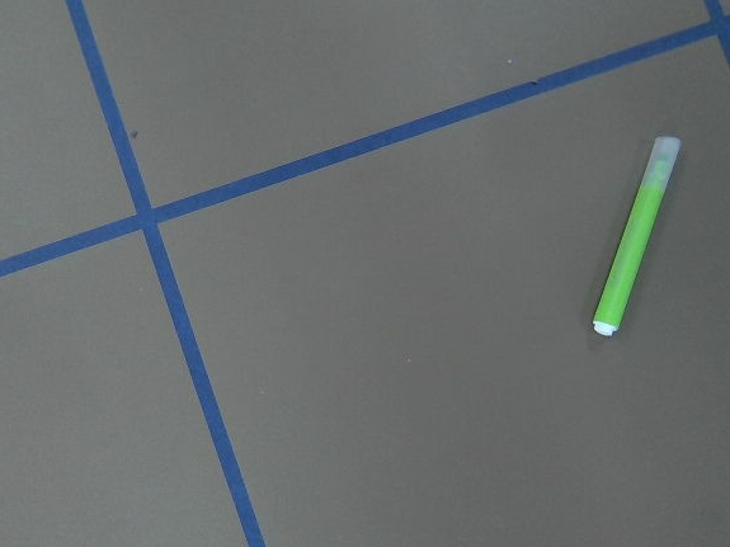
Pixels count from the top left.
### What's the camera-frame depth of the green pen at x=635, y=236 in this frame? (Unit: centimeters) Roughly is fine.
about 38 cm

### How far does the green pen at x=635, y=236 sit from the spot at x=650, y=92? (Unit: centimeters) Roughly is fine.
about 10 cm

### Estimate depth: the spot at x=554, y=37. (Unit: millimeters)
about 395 mm

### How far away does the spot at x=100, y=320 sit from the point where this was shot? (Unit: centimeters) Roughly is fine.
about 38 cm

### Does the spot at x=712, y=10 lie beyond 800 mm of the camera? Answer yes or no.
no

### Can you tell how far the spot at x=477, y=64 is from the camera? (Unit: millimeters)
about 392 mm

